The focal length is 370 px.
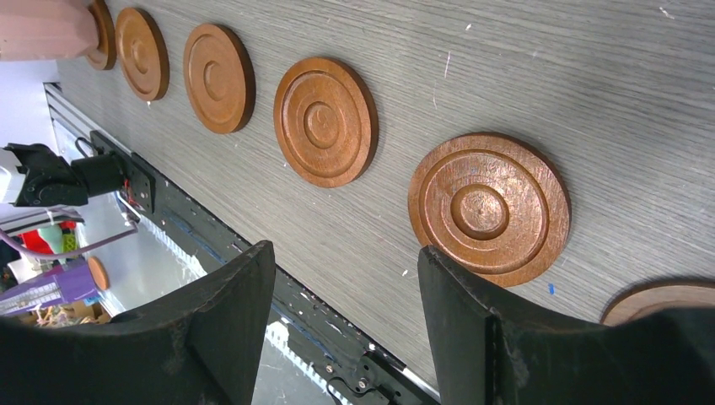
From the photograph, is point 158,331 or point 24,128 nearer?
point 158,331

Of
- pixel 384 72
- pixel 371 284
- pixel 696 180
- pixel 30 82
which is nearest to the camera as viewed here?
pixel 696 180

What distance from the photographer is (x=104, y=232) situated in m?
0.789

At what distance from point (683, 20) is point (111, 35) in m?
0.601

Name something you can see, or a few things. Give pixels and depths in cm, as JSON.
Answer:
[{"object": "pink cup", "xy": [42, 29], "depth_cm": 44.8}]

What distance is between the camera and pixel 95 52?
52.3cm

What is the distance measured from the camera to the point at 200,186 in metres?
0.483

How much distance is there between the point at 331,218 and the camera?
0.353 metres

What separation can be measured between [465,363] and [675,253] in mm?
186

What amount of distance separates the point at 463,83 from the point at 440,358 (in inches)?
7.29

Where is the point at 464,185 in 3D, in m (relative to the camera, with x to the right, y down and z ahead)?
(0.076, -0.015, 0.250)

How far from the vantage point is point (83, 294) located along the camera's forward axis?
926mm

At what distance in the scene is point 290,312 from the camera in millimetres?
445

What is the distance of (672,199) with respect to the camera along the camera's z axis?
0.192 metres

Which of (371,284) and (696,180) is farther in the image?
(371,284)

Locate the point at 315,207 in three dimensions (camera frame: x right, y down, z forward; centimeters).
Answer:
(-3.7, 0.0, 36.1)

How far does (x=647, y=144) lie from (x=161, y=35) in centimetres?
48.0

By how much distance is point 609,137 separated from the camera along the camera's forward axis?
20.0 centimetres
